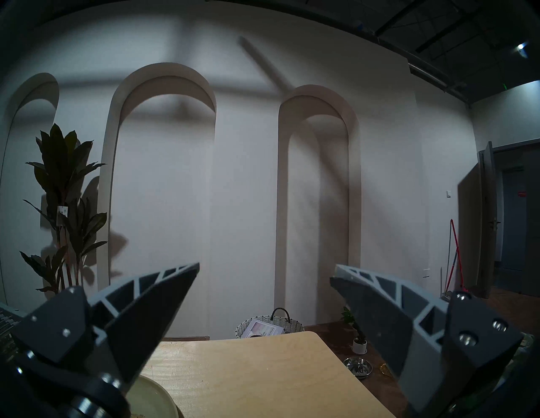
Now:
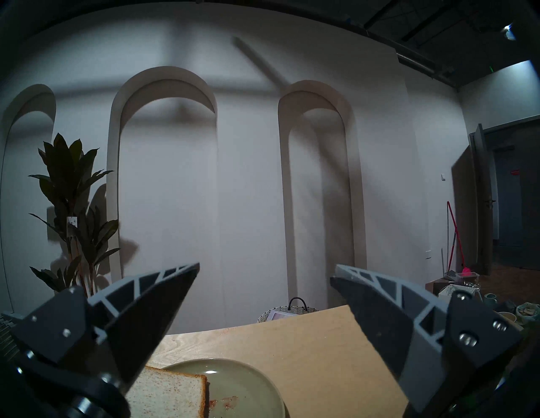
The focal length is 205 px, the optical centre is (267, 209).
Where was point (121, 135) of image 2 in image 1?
[119, 128]
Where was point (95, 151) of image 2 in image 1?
[89, 143]
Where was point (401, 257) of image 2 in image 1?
[397, 274]
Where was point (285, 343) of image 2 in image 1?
[223, 368]
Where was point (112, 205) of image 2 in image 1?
[105, 197]
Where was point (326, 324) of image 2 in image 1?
[277, 351]
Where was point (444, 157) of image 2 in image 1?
[450, 174]
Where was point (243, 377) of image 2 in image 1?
[158, 398]
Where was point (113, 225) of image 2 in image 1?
[102, 217]
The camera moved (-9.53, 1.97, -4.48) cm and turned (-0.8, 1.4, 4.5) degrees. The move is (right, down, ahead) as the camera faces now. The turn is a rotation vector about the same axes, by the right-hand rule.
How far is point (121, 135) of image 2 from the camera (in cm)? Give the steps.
Match in image 1: (119, 128)
Lens distortion: too large to triangulate
Estimated depth ~ 150.5 cm
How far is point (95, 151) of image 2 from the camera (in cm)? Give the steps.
Match in image 1: (89, 143)
Lens distortion: too large to triangulate
Estimated depth ~ 110.6 cm
